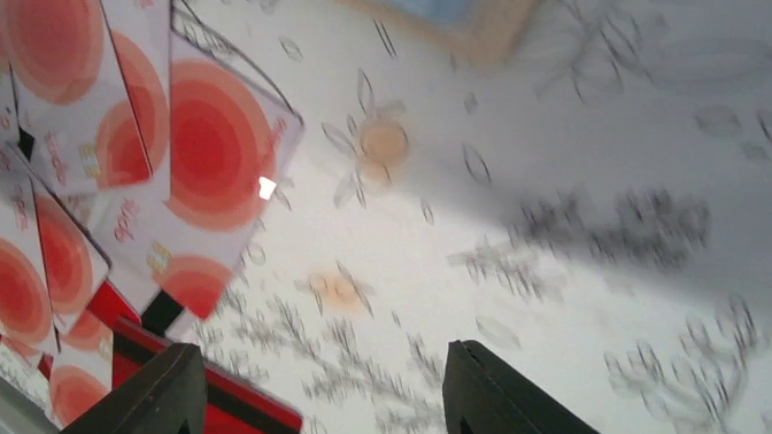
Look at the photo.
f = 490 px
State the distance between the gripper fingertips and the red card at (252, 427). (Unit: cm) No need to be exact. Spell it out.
ten centimetres
